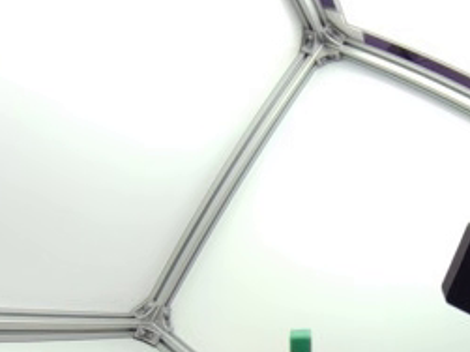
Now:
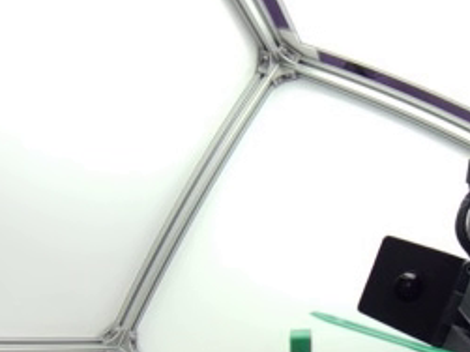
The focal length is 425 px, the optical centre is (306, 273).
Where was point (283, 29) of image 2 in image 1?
[330, 9]
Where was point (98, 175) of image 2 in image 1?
[140, 147]
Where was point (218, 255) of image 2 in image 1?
[257, 233]
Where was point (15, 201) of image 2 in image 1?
[55, 170]
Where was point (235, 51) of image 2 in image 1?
[281, 29]
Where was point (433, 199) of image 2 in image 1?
out of view
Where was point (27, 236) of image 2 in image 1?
[65, 207]
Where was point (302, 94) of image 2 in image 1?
[346, 75]
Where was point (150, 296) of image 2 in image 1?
[185, 273]
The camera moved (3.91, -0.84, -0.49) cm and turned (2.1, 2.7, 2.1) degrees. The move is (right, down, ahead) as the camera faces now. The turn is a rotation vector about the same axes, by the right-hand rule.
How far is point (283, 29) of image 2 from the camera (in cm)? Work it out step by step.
Match in image 1: (330, 9)
Lens distortion: too large to triangulate
Depth: about 76.8 cm
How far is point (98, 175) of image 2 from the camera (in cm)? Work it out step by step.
Match in image 1: (140, 147)
Lens distortion: too large to triangulate
Depth: about 64.4 cm
